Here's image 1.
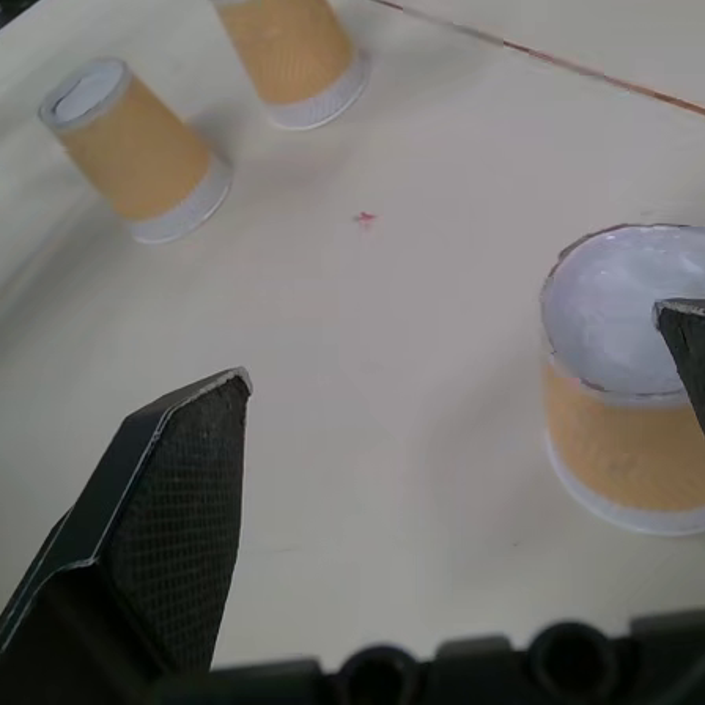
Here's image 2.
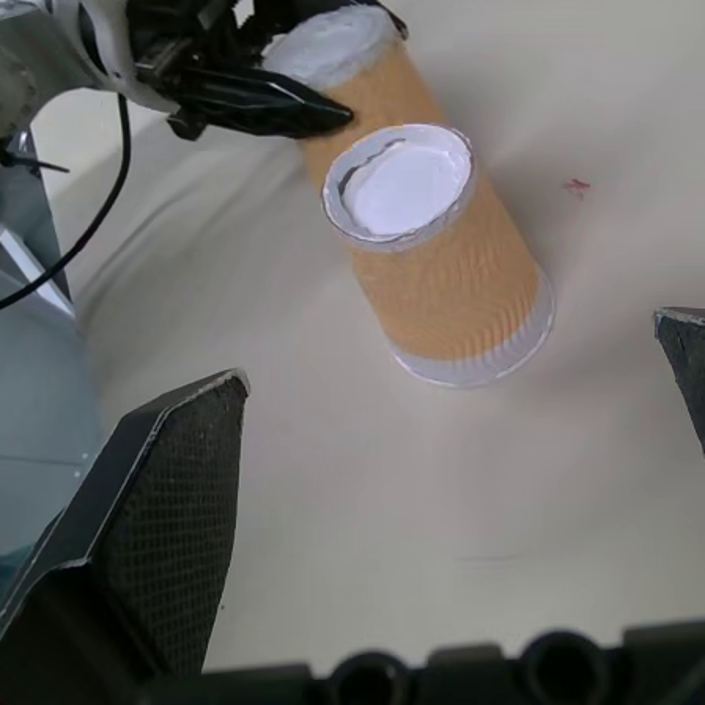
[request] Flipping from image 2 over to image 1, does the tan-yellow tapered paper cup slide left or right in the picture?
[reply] left
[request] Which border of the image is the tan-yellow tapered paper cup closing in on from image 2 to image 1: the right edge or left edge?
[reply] left edge
